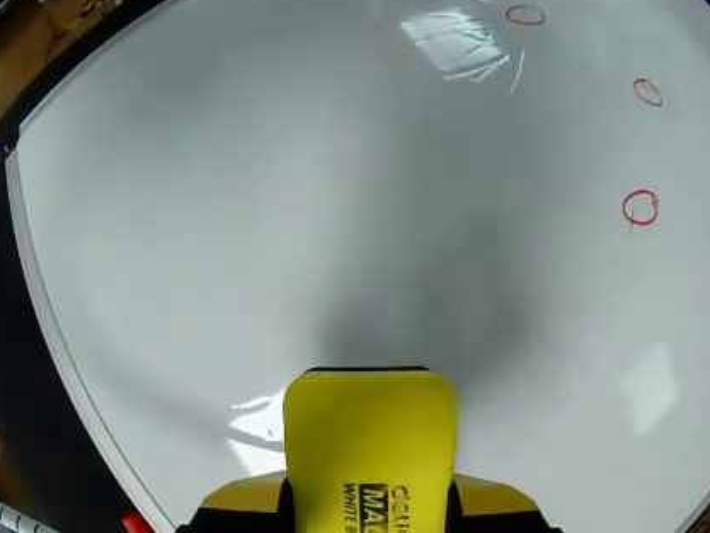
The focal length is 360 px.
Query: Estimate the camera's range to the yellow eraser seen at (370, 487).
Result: Roughly 8 cm from the viewpoint.
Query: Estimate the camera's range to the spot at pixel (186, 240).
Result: Roughly 17 cm from the viewpoint.
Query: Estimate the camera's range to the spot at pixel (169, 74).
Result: Roughly 18 cm from the viewpoint.
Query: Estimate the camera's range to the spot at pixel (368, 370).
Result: Roughly 10 cm from the viewpoint.
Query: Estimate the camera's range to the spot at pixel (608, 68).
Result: Roughly 19 cm from the viewpoint.
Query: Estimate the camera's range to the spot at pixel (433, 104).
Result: Roughly 18 cm from the viewpoint.
